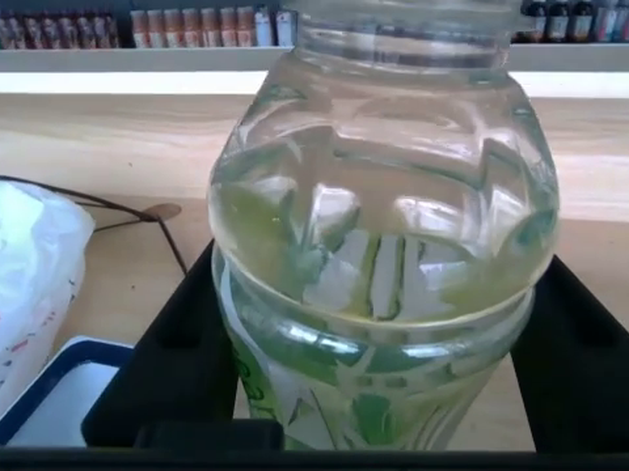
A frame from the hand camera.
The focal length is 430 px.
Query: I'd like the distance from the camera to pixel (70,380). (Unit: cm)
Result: approx. 22.8 centimeters
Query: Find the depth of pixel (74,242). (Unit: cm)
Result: approx. 35.5 centimeters
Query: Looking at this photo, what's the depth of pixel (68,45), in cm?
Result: approx. 156.9 centimeters
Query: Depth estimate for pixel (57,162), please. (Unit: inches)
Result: approx. 22.1 inches
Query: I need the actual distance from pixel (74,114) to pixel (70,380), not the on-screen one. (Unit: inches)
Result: approx. 15.5 inches
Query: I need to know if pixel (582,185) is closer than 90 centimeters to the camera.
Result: yes
